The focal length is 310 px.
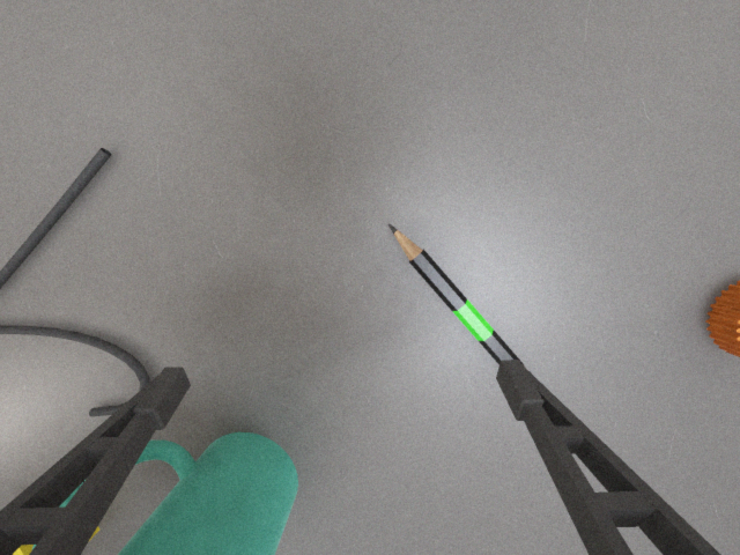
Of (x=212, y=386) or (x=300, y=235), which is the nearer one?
(x=300, y=235)

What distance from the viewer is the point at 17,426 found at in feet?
0.722

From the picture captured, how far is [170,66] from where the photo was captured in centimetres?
17.3

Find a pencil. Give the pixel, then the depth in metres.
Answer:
(454, 300), 0.172 metres

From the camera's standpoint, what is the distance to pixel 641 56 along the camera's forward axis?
15.6cm

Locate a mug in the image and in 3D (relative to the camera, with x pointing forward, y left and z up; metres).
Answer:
(219, 498), at (0.158, 0.077, -0.113)

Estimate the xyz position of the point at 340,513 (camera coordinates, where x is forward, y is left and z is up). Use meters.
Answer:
(0.212, 0.020, -0.161)

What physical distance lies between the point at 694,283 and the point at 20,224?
1.312 ft

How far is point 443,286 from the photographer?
0.563ft

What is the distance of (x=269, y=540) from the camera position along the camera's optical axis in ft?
0.538

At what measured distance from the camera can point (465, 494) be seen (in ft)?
0.665

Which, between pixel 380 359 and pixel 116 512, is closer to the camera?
pixel 380 359

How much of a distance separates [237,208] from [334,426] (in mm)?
148

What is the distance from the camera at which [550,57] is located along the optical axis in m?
0.159

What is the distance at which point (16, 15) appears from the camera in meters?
0.175

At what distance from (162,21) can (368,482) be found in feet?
0.983

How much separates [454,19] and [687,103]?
0.125 m

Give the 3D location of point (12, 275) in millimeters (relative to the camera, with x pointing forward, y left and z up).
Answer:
(201, 231, 1)

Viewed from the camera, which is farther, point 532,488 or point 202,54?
point 532,488
